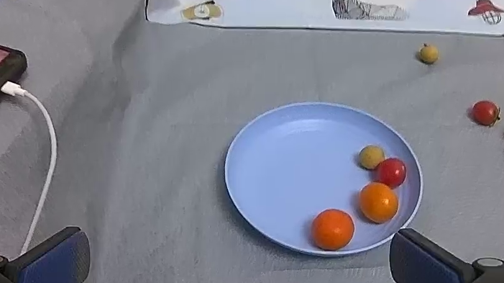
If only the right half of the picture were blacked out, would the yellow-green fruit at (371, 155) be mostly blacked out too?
yes
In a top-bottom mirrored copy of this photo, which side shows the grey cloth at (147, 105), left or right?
left
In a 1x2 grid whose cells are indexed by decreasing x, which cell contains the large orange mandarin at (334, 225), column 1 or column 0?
column 0
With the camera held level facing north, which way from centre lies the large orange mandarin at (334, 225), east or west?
east
